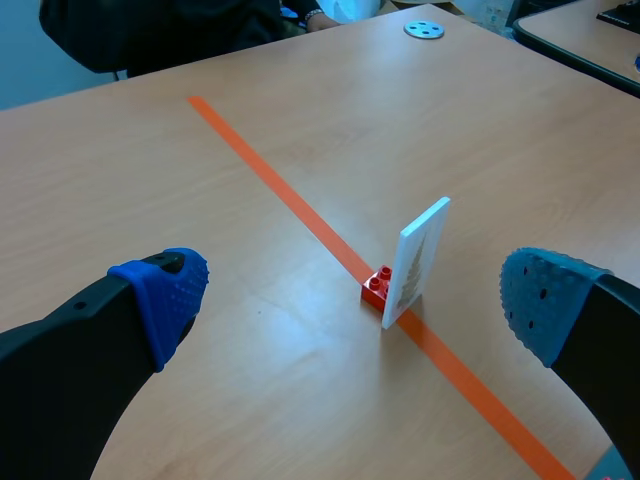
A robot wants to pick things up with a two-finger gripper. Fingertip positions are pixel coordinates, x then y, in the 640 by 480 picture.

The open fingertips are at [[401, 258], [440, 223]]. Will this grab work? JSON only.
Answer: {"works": false, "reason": "too_narrow"}

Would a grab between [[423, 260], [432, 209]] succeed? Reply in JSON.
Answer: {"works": false, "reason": "slips"}

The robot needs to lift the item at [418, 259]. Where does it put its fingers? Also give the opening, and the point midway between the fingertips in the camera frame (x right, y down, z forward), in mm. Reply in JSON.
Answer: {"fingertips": [[395, 232], [437, 259]], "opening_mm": 38, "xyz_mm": [70, -2, 297]}

